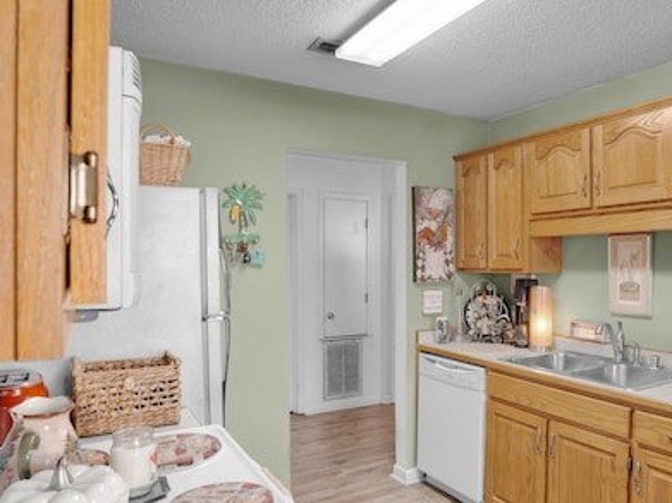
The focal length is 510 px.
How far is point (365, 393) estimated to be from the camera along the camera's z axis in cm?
516

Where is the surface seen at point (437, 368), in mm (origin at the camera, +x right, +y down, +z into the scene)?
(662, 756, 3145)

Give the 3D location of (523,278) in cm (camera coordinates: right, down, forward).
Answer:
(128, 19, 329)

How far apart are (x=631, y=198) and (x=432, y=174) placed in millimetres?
1474

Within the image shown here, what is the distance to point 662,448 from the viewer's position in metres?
1.82

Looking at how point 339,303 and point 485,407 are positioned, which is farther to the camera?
point 339,303

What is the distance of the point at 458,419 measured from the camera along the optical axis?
2948 mm

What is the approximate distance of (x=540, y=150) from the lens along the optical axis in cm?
283

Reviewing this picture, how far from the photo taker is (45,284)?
34 centimetres

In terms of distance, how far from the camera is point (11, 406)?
4.88ft

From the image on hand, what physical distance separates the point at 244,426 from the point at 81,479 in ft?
6.69

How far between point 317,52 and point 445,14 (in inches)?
30.8

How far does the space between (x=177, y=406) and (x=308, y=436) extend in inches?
108

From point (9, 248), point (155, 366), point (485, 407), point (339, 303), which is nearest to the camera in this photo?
point (9, 248)

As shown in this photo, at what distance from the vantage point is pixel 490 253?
10.5 ft

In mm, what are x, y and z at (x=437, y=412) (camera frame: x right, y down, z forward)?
(661, 1045, 3126)

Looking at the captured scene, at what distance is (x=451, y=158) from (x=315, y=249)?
1837 millimetres

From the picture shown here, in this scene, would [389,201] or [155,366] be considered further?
[389,201]

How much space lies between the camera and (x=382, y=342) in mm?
5249

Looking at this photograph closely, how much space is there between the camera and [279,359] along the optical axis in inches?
119

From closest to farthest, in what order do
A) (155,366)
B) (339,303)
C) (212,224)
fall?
1. (155,366)
2. (212,224)
3. (339,303)

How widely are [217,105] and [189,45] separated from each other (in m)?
0.39

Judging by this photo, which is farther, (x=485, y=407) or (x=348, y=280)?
(x=348, y=280)
